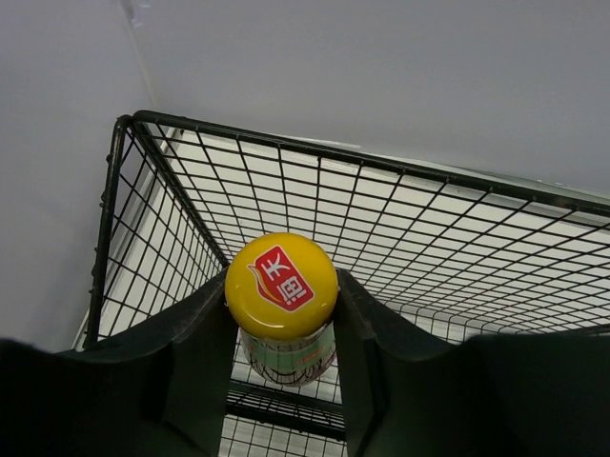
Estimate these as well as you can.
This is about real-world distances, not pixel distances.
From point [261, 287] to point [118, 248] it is 288 millimetres.
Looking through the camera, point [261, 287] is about 118 millimetres away.
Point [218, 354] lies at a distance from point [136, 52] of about 345 millimetres.
